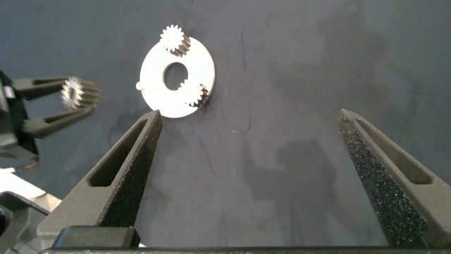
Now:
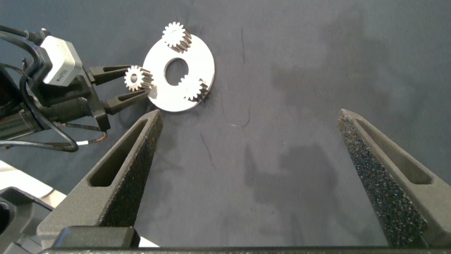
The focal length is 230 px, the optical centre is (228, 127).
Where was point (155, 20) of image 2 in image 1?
[152, 22]
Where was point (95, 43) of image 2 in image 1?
[91, 45]
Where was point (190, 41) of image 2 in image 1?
[189, 45]
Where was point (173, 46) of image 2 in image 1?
[172, 51]
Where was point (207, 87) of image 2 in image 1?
[208, 92]
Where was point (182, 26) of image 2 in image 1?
[180, 29]
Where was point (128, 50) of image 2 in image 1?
[125, 53]
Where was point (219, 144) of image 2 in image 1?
[219, 151]
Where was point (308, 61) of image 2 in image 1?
[310, 66]
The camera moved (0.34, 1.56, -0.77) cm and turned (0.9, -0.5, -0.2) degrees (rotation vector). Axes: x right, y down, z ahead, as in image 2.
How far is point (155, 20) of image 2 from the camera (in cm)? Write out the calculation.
In image 1: (152, 22)
Lens distortion: small
Corrected for the turn = (152, 22) rotated by (-0.9, 0.5, 0.2) degrees = (155, 26)
Parallax in y = 26 - 20 = 6 px, too small to triangulate
Estimated depth ≈ 42.1 cm
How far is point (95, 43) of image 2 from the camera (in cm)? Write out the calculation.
In image 1: (91, 45)
Lens distortion: small
Corrected for the turn = (91, 45) rotated by (-0.9, 0.5, 0.2) degrees = (95, 49)
Parallax in y = 49 - 43 = 6 px, too small to triangulate
Estimated depth ≈ 46.0 cm
